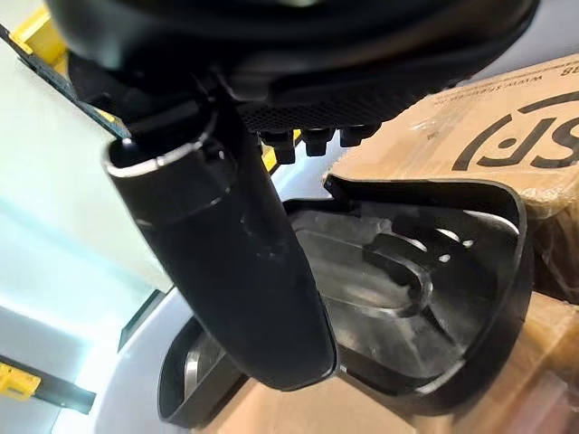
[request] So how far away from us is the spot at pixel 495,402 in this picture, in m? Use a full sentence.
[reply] The distance from the camera to the spot at pixel 495,402 is 0.133 m.
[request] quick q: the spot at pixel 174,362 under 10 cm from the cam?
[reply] no
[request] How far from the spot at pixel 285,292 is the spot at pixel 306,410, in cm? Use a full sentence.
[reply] A string stretched from the spot at pixel 306,410 to the spot at pixel 285,292 would measure 19.2 cm.
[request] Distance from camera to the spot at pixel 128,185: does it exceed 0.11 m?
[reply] no
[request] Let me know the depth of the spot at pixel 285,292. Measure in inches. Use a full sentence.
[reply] The spot at pixel 285,292 is at a depth of 2.6 in.
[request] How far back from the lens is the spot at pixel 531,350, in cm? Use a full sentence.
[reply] Looking through the camera, the spot at pixel 531,350 is about 13.6 cm away.
